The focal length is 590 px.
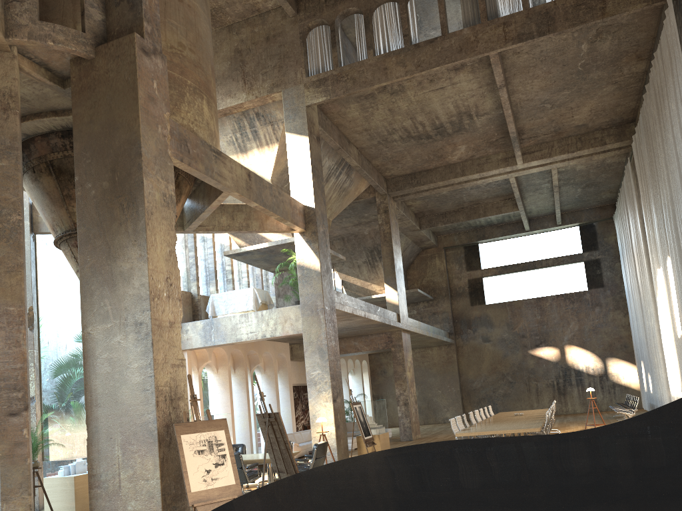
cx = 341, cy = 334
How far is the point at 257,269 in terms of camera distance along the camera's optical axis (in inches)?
809

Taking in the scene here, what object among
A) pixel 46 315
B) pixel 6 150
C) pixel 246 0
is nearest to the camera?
pixel 6 150

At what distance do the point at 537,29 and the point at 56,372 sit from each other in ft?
156

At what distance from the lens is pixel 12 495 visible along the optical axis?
22.0ft

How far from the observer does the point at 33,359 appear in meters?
11.8

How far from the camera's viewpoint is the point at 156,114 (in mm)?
7593

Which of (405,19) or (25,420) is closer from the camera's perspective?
(25,420)

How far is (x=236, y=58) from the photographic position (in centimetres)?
1507

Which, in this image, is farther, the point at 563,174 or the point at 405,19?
the point at 563,174

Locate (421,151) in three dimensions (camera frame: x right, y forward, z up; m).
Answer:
(2.60, 18.95, 5.94)

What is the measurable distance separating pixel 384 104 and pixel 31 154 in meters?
9.24

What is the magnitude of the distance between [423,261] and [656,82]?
16.8 m

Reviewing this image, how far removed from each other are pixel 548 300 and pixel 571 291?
28634mm

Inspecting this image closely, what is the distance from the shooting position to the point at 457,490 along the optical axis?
96 cm

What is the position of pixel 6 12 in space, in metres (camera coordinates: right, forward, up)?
(-4.07, 7.14, 3.93)

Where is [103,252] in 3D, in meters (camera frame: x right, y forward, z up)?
(-2.98, 7.34, 1.03)

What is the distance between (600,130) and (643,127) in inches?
118

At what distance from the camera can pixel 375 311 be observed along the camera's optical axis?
18205 mm

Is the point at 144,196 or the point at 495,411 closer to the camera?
the point at 144,196

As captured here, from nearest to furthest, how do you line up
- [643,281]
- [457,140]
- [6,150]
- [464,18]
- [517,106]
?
1. [6,150]
2. [464,18]
3. [517,106]
4. [457,140]
5. [643,281]

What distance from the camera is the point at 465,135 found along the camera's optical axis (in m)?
18.1

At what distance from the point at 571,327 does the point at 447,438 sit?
11.0m

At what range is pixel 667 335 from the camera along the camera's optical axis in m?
16.2
